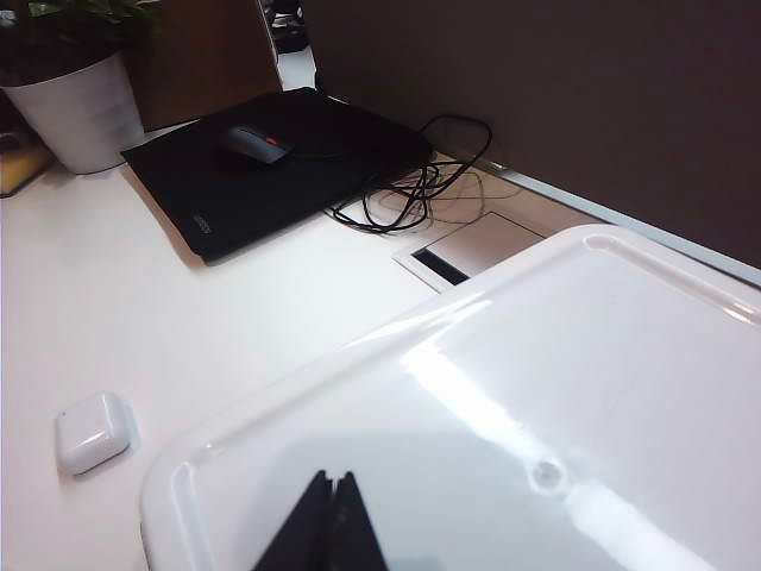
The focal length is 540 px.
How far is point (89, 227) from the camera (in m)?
0.630
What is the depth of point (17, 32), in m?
0.637
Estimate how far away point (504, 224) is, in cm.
48.8
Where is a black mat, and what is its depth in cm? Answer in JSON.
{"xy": [287, 161], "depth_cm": 62.1}
